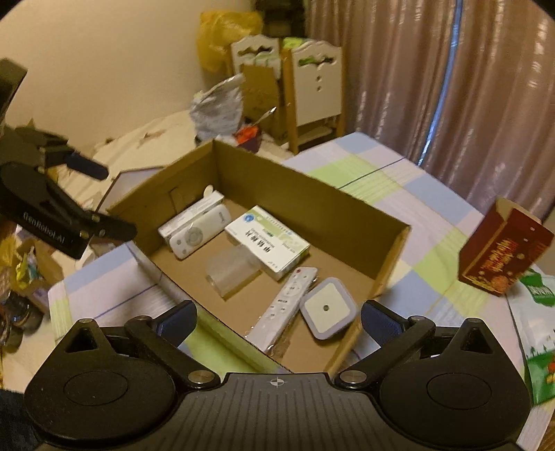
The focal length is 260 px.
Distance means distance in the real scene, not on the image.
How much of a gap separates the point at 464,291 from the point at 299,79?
1004 millimetres

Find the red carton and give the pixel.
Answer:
[502,253]

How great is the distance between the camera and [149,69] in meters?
1.15

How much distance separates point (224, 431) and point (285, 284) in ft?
1.07

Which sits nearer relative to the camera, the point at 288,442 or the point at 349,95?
the point at 288,442

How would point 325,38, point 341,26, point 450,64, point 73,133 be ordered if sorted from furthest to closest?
point 325,38 > point 341,26 > point 73,133 > point 450,64

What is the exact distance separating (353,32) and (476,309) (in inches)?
65.44

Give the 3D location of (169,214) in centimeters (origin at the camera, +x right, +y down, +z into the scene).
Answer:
(-17.6, -4.2, 39.7)

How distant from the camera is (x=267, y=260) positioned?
371 millimetres

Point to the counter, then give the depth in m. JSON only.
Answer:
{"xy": [433, 277], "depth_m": 0.370}

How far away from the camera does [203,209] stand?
1.370 feet

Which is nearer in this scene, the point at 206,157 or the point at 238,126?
the point at 206,157

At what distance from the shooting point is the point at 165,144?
47.34 inches

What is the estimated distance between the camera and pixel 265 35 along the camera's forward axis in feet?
4.37

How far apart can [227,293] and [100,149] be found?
1.46m

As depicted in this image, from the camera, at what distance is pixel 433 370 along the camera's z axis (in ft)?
0.17

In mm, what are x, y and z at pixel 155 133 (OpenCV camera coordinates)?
(-703, -617, 1295)

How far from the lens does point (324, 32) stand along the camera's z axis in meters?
1.36

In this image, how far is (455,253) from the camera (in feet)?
1.31
